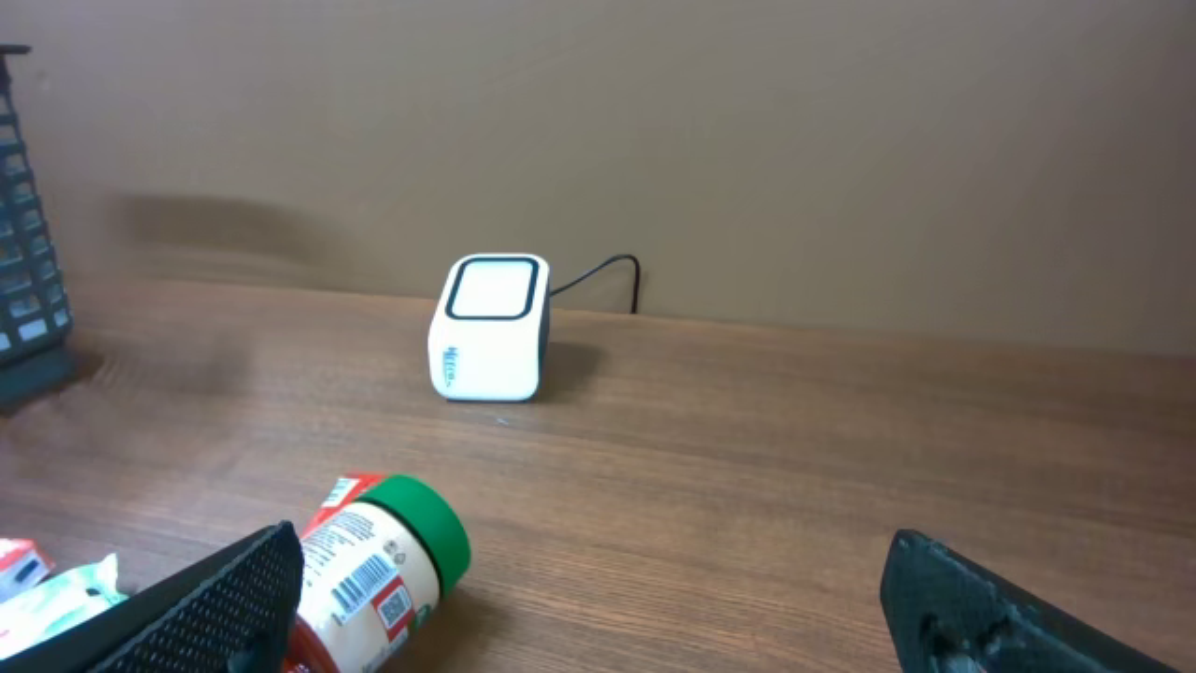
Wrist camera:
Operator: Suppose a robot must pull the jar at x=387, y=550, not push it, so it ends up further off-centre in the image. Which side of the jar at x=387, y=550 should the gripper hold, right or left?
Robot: Left
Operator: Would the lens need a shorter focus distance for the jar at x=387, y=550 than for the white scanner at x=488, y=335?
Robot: Yes
